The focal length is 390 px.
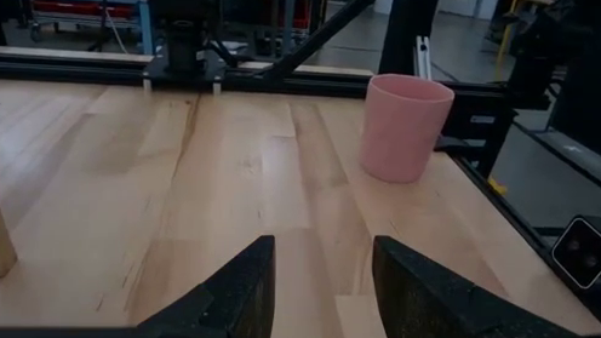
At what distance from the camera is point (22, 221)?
1.042 ft

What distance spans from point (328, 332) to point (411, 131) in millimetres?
227

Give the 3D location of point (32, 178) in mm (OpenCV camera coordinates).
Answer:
(-259, 9, 371)

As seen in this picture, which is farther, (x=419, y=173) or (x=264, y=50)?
(x=264, y=50)

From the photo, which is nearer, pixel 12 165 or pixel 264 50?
pixel 12 165

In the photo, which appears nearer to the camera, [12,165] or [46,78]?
[12,165]

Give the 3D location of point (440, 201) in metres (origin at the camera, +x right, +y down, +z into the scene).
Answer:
(0.147, 0.035, 0.414)

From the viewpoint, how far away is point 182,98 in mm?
594

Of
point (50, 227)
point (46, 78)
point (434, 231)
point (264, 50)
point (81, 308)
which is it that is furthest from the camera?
point (264, 50)

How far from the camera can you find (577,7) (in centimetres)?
63.8

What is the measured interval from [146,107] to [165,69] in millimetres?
102

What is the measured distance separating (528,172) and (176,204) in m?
2.527

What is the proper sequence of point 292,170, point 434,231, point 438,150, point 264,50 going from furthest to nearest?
point 264,50
point 438,150
point 292,170
point 434,231

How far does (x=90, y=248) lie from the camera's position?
0.298 meters

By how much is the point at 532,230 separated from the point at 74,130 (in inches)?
20.35

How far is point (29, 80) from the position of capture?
0.598 metres

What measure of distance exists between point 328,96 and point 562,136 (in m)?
2.889

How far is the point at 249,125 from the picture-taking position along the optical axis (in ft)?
1.752

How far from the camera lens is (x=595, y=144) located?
2.588m

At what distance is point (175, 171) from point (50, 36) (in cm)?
393.0

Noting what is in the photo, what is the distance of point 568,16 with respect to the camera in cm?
64.5

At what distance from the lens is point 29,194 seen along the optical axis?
35.0cm

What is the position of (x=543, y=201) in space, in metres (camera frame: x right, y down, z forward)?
(1.316, 0.178, 2.125)
